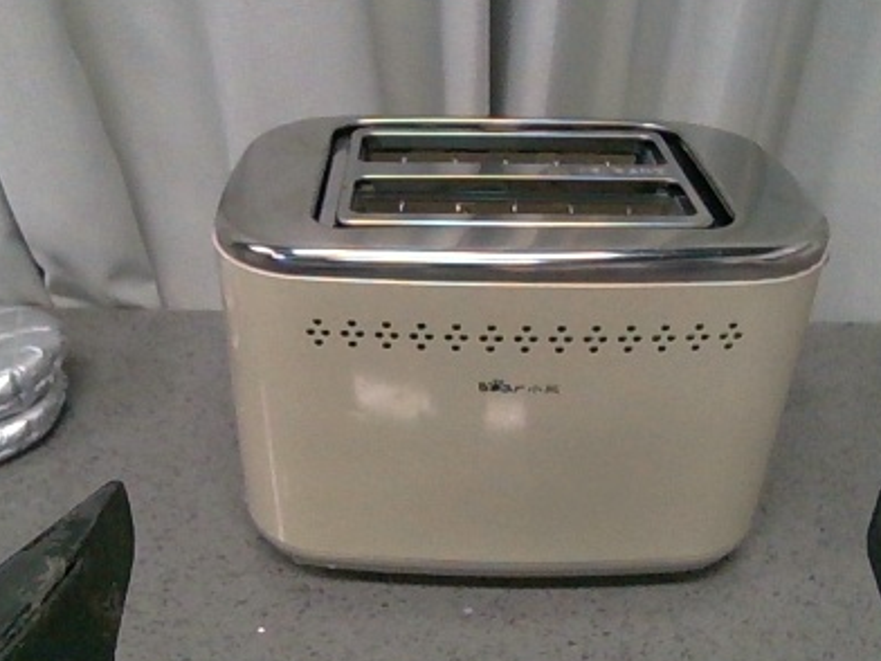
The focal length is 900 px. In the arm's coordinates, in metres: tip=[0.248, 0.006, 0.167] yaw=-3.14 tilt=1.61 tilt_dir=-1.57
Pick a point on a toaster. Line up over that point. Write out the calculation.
Toaster: pixel (522, 349)
Spot straight below the gripper: below the image
Error right in the image ≈ 0.032 m
Error up in the image ≈ 0.222 m
Image right, in the arm's axes = (cos(yaw), sin(yaw)) = (cos(-3.14), sin(-3.14)) = (-1.000, -0.002)
Image up, in the arm's axes = (-sin(yaw), cos(yaw)) = (0.002, -1.000)
Move = error right × image right + error up × image up = 0.032 × (-1.000, -0.002) + 0.222 × (0.002, -1.000) = (-0.032, -0.222) m
New position = tip + move = (0.248, 0.006) + (-0.032, -0.222) = (0.216, -0.216) m
Distance to move = √((-0.032)² + (-0.222)²) = 0.224 m
Lined up before moving (within 0.02 m)? 0.224 ≥ 0.02, so no
